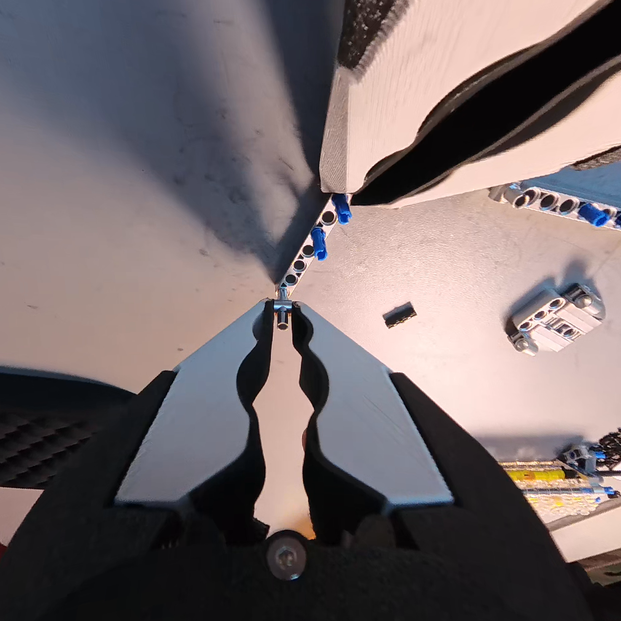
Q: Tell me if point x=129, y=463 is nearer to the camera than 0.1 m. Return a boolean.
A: True
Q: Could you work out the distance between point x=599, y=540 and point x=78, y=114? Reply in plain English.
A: About 0.661 m.
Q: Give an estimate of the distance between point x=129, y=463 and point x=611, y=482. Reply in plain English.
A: About 0.432 m.
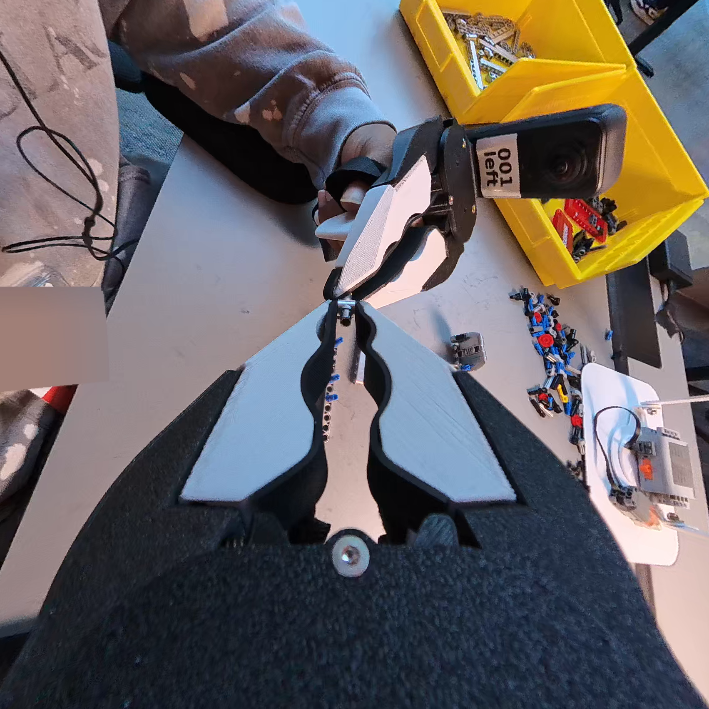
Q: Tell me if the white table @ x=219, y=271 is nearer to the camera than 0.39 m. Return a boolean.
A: True
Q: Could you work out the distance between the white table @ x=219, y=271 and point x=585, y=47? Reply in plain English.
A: About 0.656 m.
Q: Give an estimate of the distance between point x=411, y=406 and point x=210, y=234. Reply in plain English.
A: About 0.262 m.
